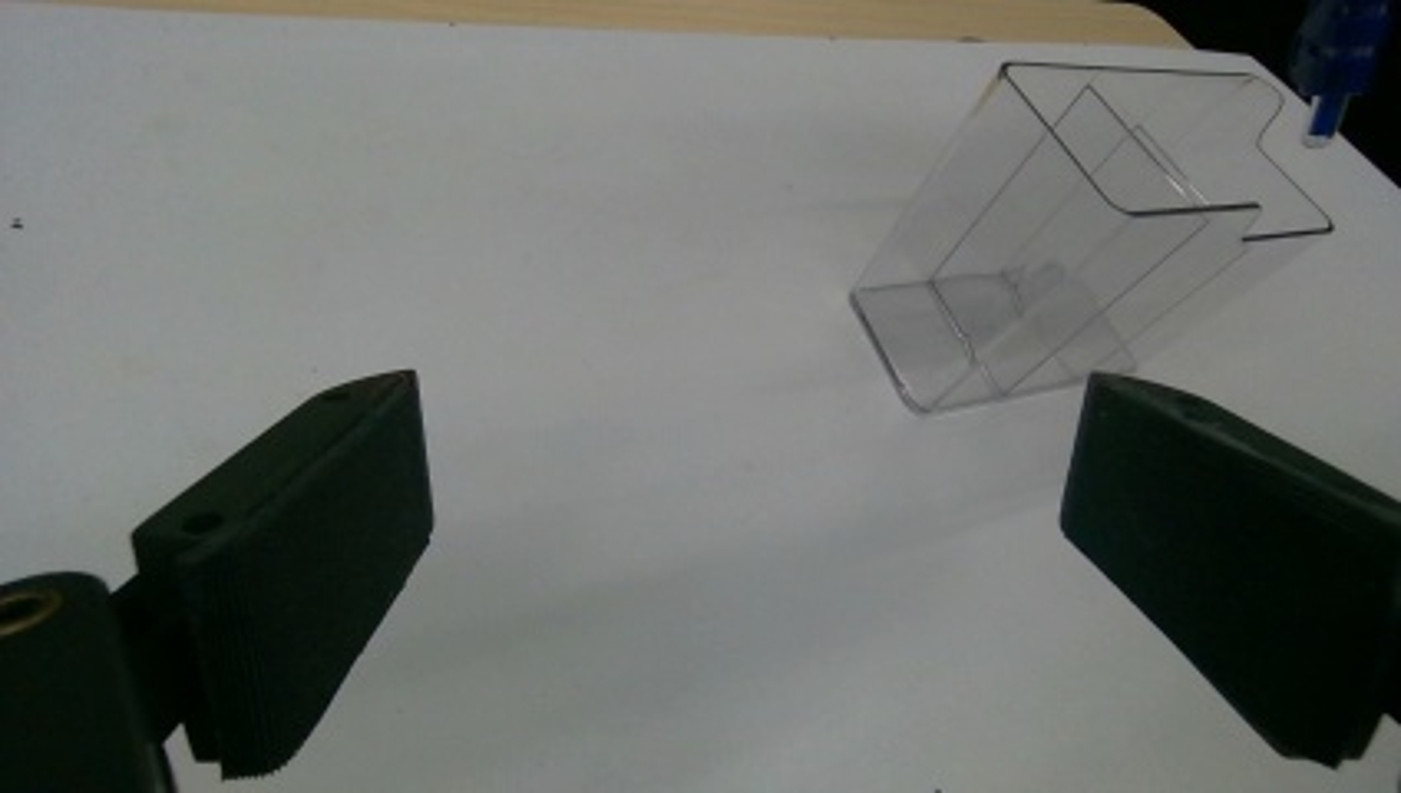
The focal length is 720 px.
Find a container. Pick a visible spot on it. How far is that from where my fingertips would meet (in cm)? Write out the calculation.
Where the fingertips would meet: pixel (764, 409), depth ≈ 11.2 cm
Container: pixel (1059, 249), depth ≈ 19.9 cm
Forward = object depth - fingertip depth = 19.9 - 11.2 = 8.7 cm
Right of the fingertips ≈ 9.0 cm
Down from the fingertips ≈ -4.3 cm
Distance = √(forward² + right² + down²) = √(8.7² + 9.0² + (-4.3)²) = 13.2 cm
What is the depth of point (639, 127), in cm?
30.5
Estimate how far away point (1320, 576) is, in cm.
6.6
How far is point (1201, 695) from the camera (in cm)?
23.0
